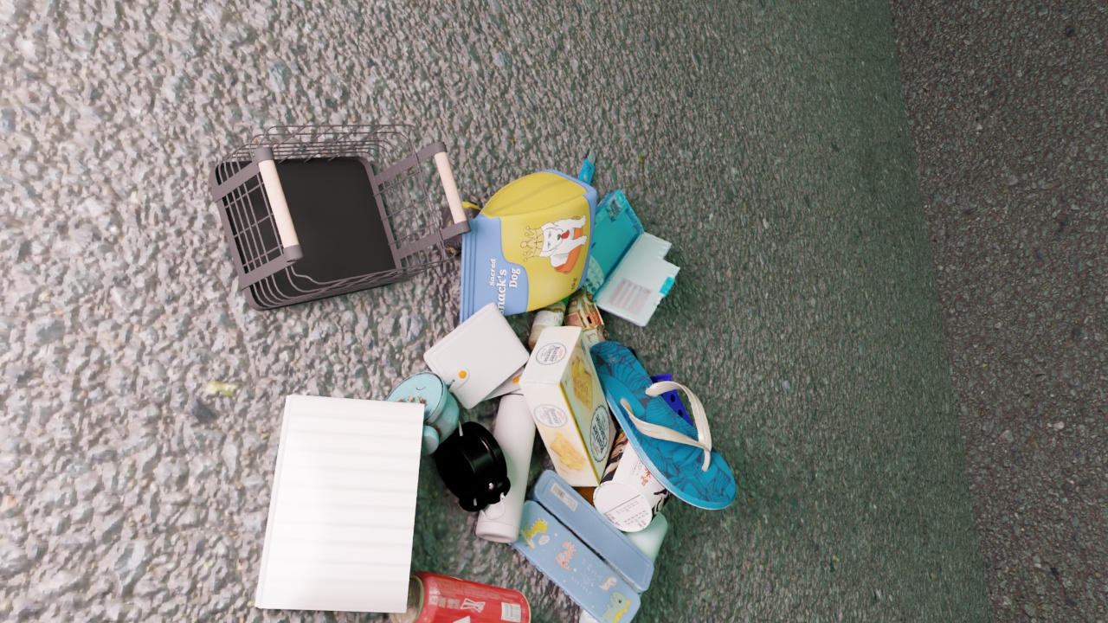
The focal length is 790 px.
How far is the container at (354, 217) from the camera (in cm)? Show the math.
Opposite edges: (219, 217), (467, 217)
Physical size across the line of sight ≈ 26.8 cm
Size in pixels = 467 - 219 = 248 px
Depth = focal length · physical size / size in pixels = 790 · 26.8 / 248 = 85.4 cm
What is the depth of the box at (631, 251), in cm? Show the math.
Opposite edges: (597, 207), (671, 288)
Physical size across the line of sight ≈ 17.7 cm
Size in pixels = √((671 - 597)² + (288 - 207)²) = 110 px
Depth = focal length · physical size / size in pixels = 790 · 17.7 / 110 = 127.1 cm
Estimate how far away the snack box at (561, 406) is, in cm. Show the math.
Opposite edges: (543, 330), (595, 487)
Physical size across the line of sight ≈ 22.2 cm
Size in pixels = √((595 - 543)² + (487 - 330)²) = 165 px
Depth = focal length · physical size / size in pixels = 790 · 22.2 / 165 = 106.3 cm
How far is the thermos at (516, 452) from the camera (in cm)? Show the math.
Opposite edges: (520, 393), (495, 542)
Physical size across the line of sight ≈ 19.5 cm
Size in pixels = √((520 - 495)² + (542 - 393)²) = 151 px
Depth = focal length · physical size / size in pixels = 790 · 19.5 / 151 = 102.0 cm
